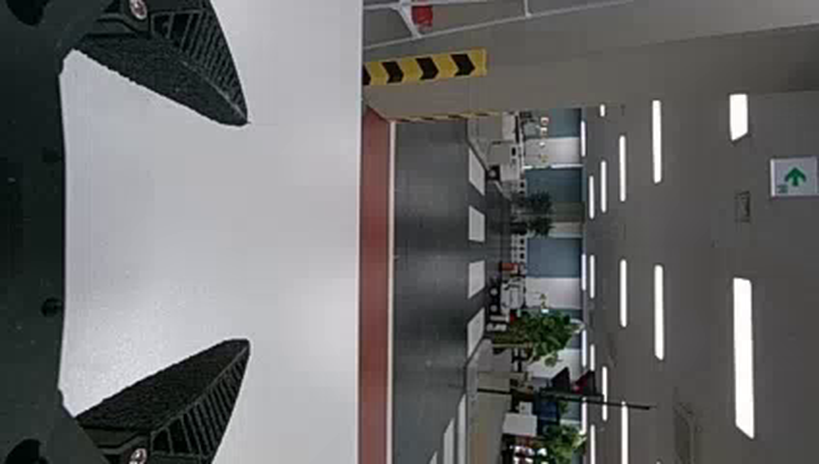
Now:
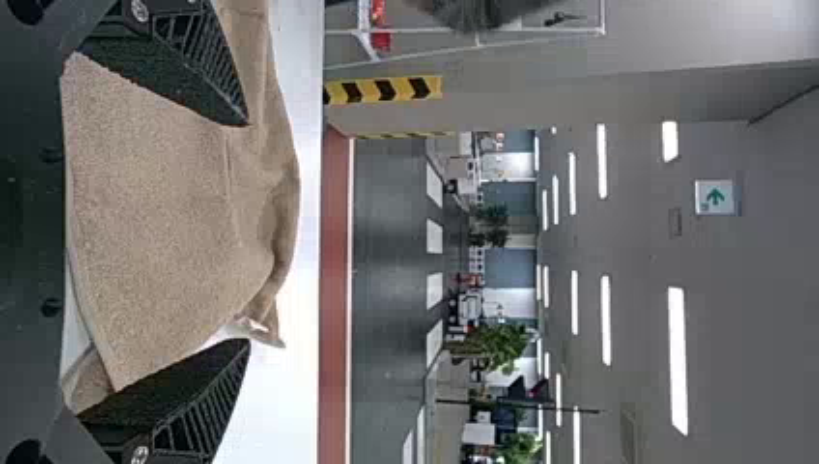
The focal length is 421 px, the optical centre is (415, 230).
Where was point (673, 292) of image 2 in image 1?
[739, 284]
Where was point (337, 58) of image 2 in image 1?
[377, 36]
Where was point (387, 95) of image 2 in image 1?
[429, 73]
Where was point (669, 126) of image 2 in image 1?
[738, 100]
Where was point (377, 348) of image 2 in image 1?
[418, 336]
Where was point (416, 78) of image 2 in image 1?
[459, 53]
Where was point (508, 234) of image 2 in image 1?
[552, 223]
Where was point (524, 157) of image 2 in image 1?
[569, 142]
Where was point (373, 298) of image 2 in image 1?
[414, 286]
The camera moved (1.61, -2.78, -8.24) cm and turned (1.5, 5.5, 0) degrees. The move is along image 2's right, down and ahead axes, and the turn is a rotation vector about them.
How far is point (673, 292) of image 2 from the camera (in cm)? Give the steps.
Match in image 1: (739, 284)
Lens distortion: small
With the camera's turn undone = (739, 284) rotated by (-1.5, -5.5, 0) degrees = (680, 291)
Disparity in x = 680 − 673 = 7 px, too small to triangulate
Depth by eye ≈ 378.7 cm
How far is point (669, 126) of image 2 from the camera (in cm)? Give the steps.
Match in image 1: (738, 100)
Lens distortion: small
With the camera's turn undone = (738, 100) rotated by (-1.5, -5.5, 0) degrees = (676, 120)
Disparity in x = 676 − 669 = 7 px, too small to triangulate
Depth by eye ≈ 391.3 cm
